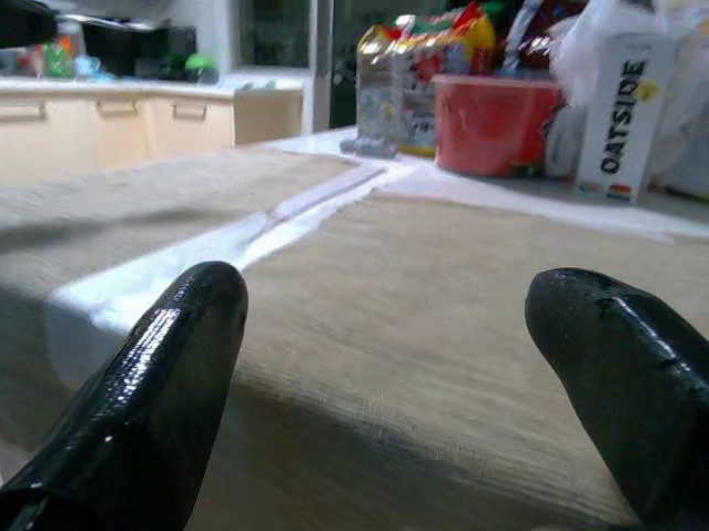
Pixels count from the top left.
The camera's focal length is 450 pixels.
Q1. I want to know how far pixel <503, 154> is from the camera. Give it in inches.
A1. 15.7 in

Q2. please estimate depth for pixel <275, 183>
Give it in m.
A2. 0.342 m

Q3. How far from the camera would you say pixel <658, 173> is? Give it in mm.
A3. 373 mm

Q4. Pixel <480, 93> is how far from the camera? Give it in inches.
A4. 15.1 in

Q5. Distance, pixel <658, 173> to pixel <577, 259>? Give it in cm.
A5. 21.5 cm

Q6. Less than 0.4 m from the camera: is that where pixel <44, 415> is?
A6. Yes

